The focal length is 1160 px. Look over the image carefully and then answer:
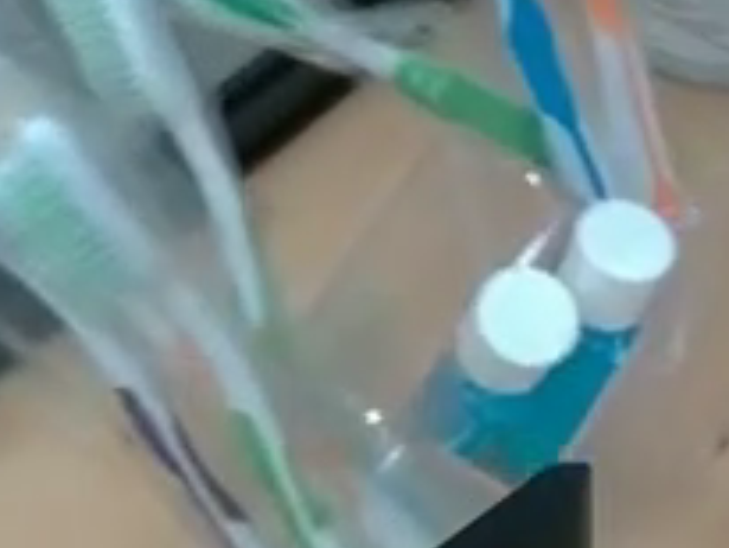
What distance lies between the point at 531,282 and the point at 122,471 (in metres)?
0.153

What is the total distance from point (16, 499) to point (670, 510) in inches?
7.10

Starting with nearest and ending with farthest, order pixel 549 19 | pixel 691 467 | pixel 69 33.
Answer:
pixel 69 33 → pixel 549 19 → pixel 691 467

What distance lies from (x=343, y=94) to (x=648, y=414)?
145 millimetres

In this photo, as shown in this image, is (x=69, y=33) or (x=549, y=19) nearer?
(x=69, y=33)

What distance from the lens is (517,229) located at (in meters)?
0.351

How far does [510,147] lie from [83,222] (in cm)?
12.5

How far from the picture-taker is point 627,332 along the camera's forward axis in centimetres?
25.0

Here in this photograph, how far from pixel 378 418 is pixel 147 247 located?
5.99 inches

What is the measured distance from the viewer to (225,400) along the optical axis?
0.706ft

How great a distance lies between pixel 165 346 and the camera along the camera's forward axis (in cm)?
20.7

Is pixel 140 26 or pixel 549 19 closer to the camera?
pixel 140 26

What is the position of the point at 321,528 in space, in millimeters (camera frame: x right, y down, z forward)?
(-7, 51, 241)

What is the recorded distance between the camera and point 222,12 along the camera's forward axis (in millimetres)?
208

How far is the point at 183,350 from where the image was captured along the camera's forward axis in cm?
20.9

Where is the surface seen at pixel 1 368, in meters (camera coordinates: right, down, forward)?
(-0.100, 0.028, 0.366)

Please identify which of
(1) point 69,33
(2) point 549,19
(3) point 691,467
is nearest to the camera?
(1) point 69,33

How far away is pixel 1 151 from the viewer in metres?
0.184

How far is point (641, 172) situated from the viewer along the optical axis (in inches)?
11.82

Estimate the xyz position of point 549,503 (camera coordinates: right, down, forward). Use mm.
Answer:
(15, 19, 93)

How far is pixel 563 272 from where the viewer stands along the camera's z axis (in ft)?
0.804

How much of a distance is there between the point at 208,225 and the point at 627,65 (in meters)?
0.118
